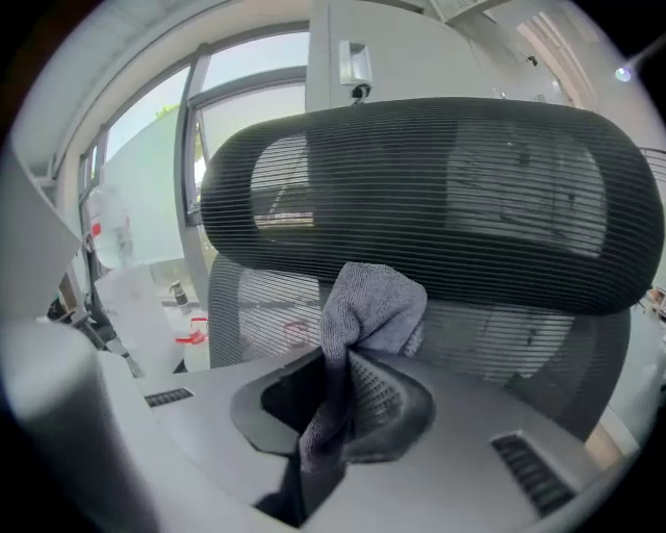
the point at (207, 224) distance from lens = 13.3 centimetres
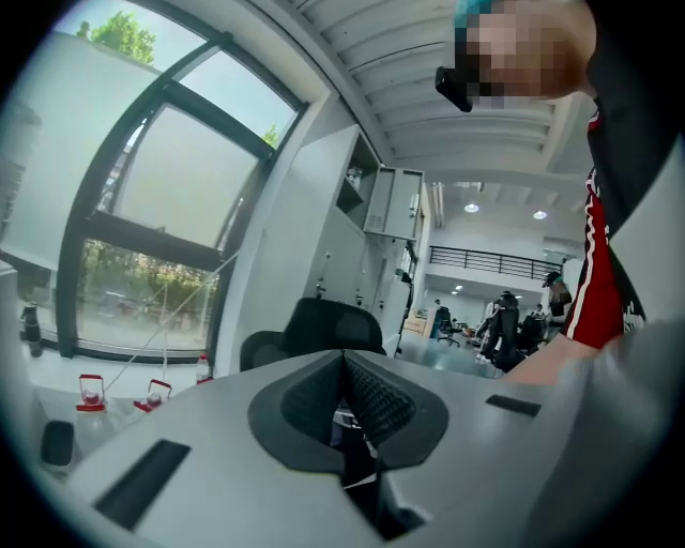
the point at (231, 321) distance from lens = 79.2 centimetres
